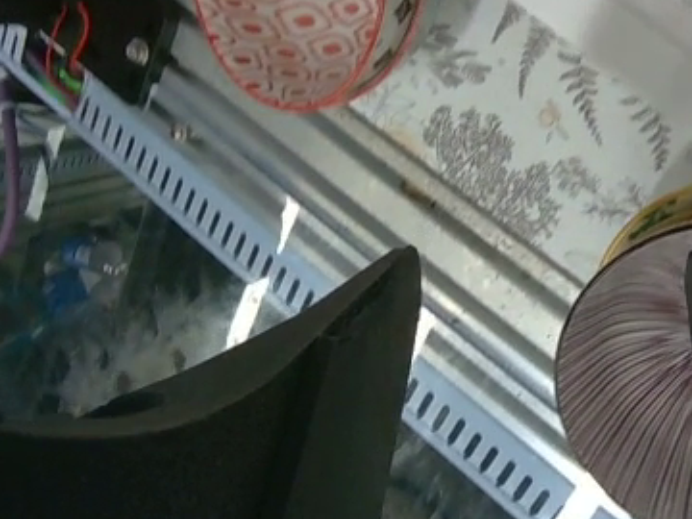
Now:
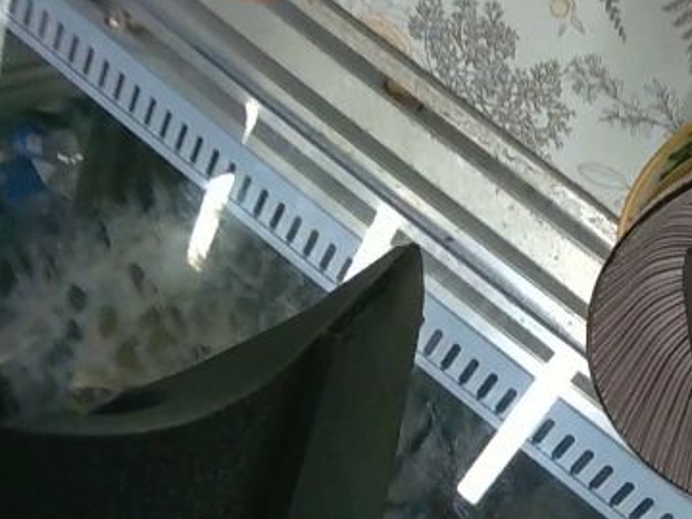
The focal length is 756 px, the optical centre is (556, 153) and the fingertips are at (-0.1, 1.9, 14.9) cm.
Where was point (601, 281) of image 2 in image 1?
[568, 334]
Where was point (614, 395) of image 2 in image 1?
[581, 435]
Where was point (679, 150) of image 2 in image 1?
[635, 229]
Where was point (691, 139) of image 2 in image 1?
[645, 220]
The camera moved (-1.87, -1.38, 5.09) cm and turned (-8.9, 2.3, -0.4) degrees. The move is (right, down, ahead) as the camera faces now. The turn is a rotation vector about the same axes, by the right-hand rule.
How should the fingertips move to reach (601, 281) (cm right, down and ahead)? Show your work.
In image 1: (568, 334)
Lens distortion: small
With the camera's turn undone = (568, 334) rotated by (8.9, -2.3, 0.4) degrees = (537, 213)
Parallax in y = 213 - 281 = -68 px
Pixels from centre = 213 - 153 = 60 px
Depth = (focal length * move down - pixels from centre * move ahead) / parallax = (756 * (-1.38) - 60 * 5.09) / (-68) = (-1043.28 - 305.4) / (-68) = -1348.68 / (-68) = 19.8 cm
Right of the camera = (x - centre x) * depth / focal length = (601 - 556) * 19.8 / 756 = 1.2 cm
Down from the camera = (y - centre y) * depth / focal length = (281 - 153) * 19.8 / 756 = 3.4 cm
Offset = (right, down, depth) - fingertips = (1.2, 3.4, 19.8) - (-0.1, 1.9, 14.9) = (1.3, 1.5, 4.9) cm
If I closed now, would that point be between the fingertips? no
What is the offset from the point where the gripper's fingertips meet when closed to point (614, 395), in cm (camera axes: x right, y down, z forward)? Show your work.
In image 1: (581, 435)
Lens distortion: small
With the camera's turn undone = (581, 435) rotated by (8.9, -2.3, 0.4) degrees = (549, 308)
Parallax in y = 308 - 395 = -87 px
Pixels from centre = 308 - 153 = 155 px
Depth = (focal length * move down - pixels from centre * move ahead) / parallax = (756 * (-1.38) - 155 * 5.09) / (-87) = (-1043.28 - 788.95) / (-87) = -1832.23 / (-87) = 21.1 cm
Right of the camera = (x - centre x) * depth / focal length = (614 - 556) * 21.1 / 756 = 1.6 cm
Down from the camera = (y - centre y) * depth / focal length = (395 - 153) * 21.1 / 756 = 6.8 cm
Offset = (right, down, depth) - fingertips = (1.6, 6.8, 21.1) - (-0.1, 1.9, 14.9) = (1.7, 4.9, 6.2) cm
If I closed now, would that point be between the fingertips? no
